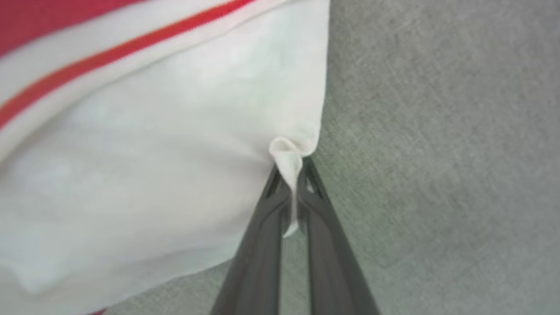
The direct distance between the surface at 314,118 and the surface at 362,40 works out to 33 mm.
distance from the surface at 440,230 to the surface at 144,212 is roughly 136 mm
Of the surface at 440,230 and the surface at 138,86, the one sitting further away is the surface at 440,230.
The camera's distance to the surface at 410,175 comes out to 103 mm.
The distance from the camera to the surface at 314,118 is 92 mm.
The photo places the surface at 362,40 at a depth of 84 mm.
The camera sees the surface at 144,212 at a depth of 98 mm.
